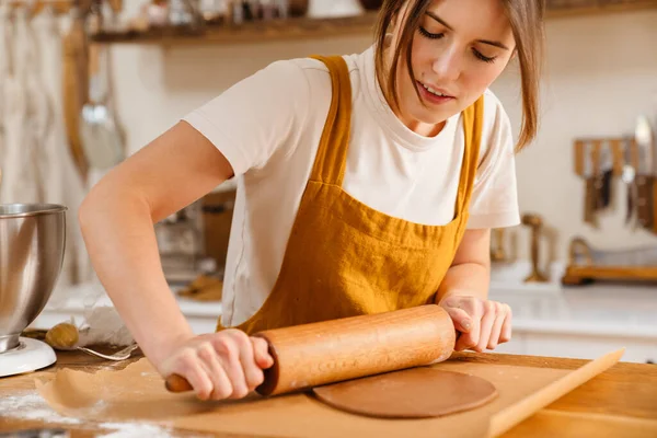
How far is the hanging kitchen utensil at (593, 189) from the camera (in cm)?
240.0
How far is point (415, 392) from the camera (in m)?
0.826
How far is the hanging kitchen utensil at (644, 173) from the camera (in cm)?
234.2
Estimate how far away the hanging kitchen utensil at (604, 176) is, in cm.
239.1
